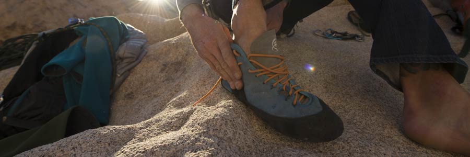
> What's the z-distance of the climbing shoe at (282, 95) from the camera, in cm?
Depth: 49.0 cm.
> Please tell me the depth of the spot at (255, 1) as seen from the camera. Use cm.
56.3 cm or so.
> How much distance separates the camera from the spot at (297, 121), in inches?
That's 17.9 in.
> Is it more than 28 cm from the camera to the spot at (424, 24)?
Yes
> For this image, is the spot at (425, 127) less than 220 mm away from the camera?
No
